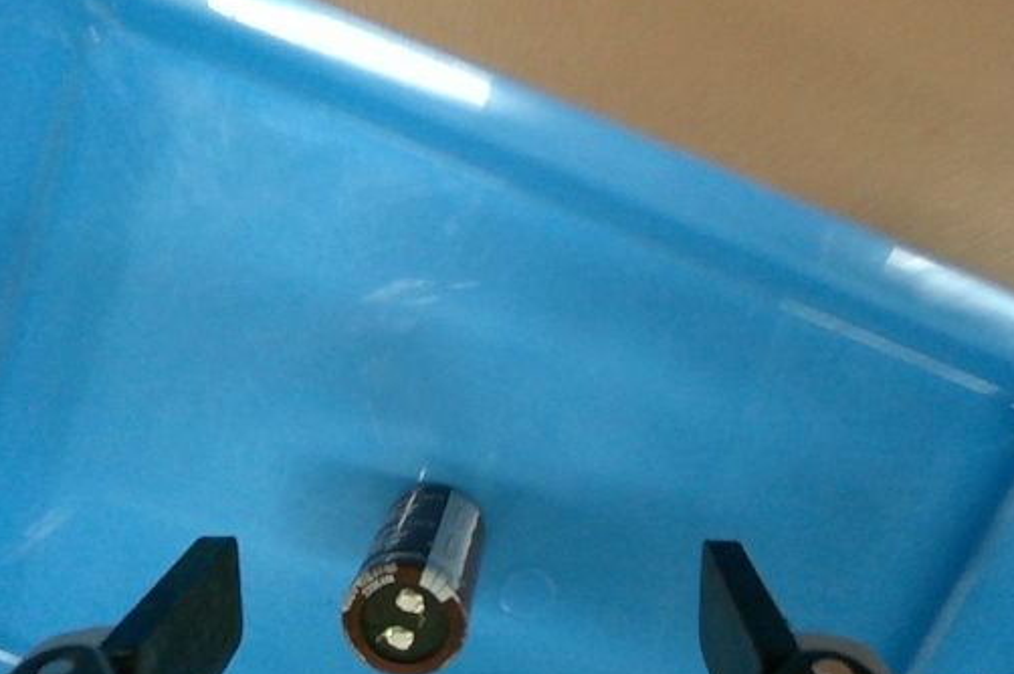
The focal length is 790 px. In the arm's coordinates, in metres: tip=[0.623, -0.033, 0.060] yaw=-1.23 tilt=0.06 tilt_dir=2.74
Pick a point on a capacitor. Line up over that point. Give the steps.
Capacitor: at (411, 578)
Going straight down, the gripper lands at: (493, 472)
Error right in the picture ≈ -0.016 m
Error up in the picture ≈ -0.009 m
Picture right, in the arm's axes = (cos(yaw), sin(yaw)) = (cos(-1.23), sin(-1.23)) = (0.334, -0.942)
Picture up, in the arm's axes = (-sin(yaw), cos(yaw)) = (0.942, 0.334)
Move = error right * picture right + error up * picture up = -0.016 * (0.334, -0.942) + (-0.009) * (0.942, 0.334) = (-0.014, 0.012) m
Target = tip + move = (0.623, -0.033) + (-0.014, 0.012) = (0.609, -0.021) m
Distance to move = sqrt((-0.014)^2 + 0.012^2) = 0.018 m
Already lined up (within 0.02 m)? 0.018 < 0.02, so yes
